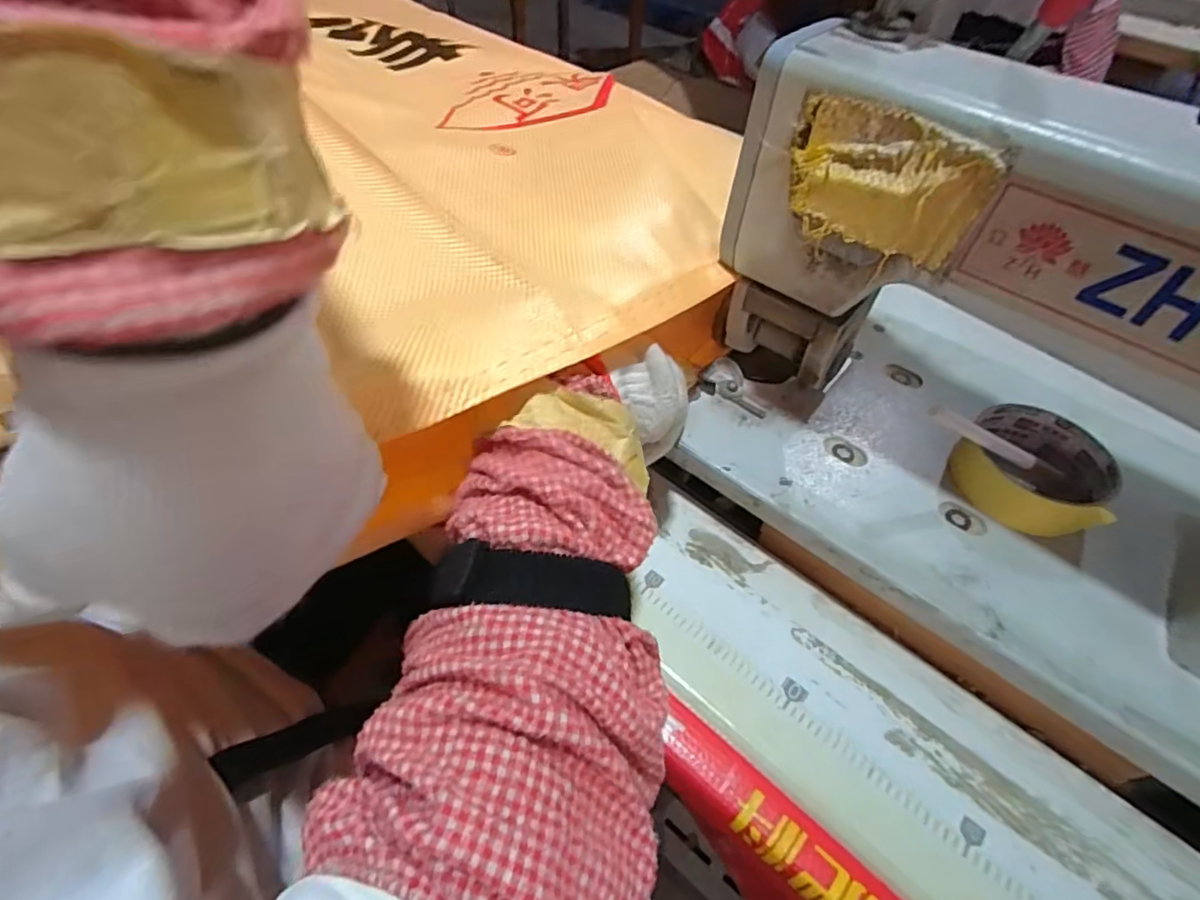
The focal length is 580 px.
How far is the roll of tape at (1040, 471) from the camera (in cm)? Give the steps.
Opposite edges: (946, 472), (1121, 474)
Physical size ~ 10.6 cm
Size in pixels = sqrt((1121 - 946)**2 + (474 - 472)**2) = 175 px
Distance from the camera = focal length * physical size / size in pixels = 580 * 10.6 / 175 = 35.1 cm
